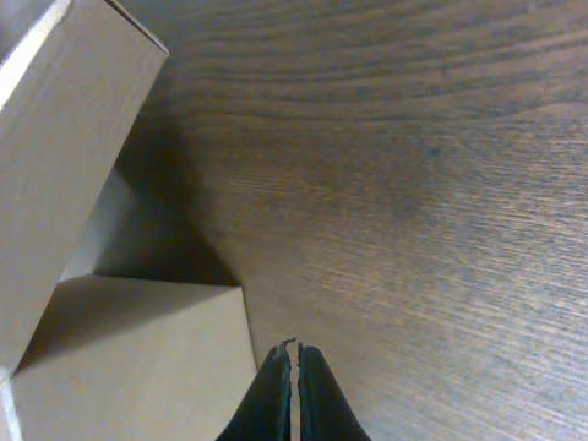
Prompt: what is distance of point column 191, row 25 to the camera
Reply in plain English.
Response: It's roughly 18.9 cm from the lens.

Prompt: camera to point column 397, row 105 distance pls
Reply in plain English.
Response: Roughly 12.9 cm from the viewpoint.

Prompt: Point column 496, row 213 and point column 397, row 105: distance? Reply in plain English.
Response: Around 4.6 cm, point to point.

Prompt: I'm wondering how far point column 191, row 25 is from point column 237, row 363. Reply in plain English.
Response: Straight line: 16.3 cm.

